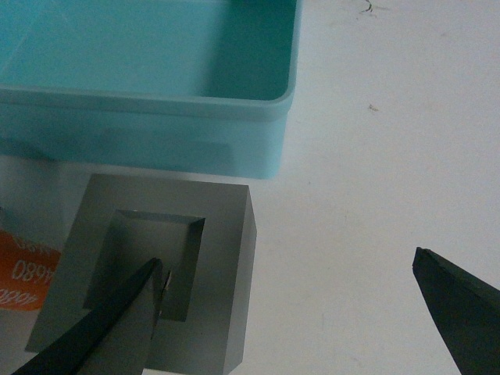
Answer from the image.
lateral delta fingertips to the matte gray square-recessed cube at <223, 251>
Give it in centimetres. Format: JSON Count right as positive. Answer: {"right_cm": -2.1}
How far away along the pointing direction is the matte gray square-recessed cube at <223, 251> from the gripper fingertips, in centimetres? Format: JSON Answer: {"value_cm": 4.2}
